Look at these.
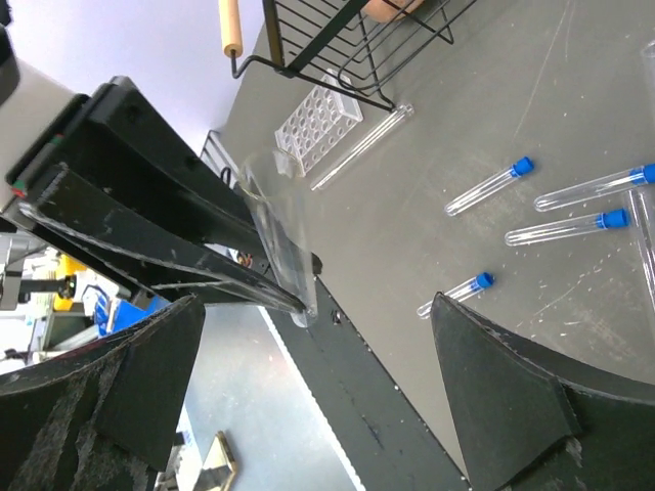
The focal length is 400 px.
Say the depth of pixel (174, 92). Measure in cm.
The camera is 78.8 centimetres from pixel (174, 92).

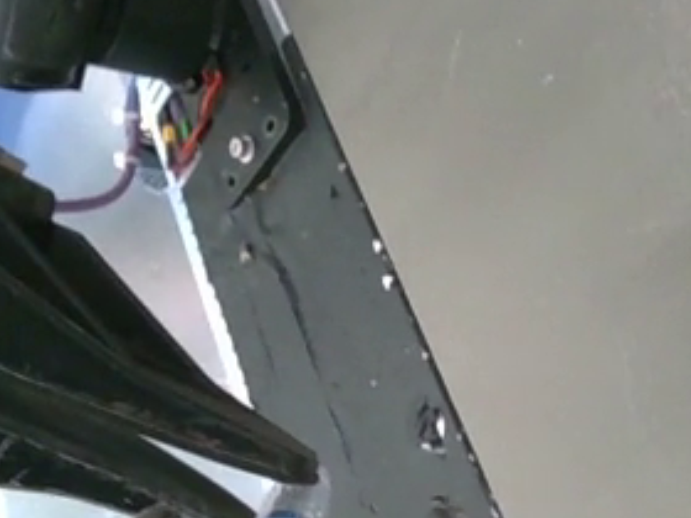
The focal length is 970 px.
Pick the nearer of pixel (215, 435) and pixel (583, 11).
Pixel (215, 435), by the look of it.

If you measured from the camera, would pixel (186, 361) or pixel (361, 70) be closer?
Going with pixel (186, 361).

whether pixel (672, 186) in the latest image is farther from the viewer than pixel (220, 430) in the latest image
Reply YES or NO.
YES

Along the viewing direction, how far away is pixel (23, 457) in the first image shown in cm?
Approximately 6.1 centimetres.

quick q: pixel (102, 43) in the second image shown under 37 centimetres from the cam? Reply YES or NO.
NO

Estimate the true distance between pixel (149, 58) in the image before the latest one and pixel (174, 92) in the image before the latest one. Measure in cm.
Approximately 7.4 centimetres.

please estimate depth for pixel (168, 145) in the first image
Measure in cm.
About 18.0 centimetres.

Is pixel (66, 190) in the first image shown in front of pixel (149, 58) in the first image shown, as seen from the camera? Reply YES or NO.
YES

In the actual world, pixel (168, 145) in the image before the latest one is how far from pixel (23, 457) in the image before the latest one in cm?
My estimate is 14.5 centimetres.

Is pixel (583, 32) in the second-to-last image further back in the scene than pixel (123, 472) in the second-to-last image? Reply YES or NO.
YES

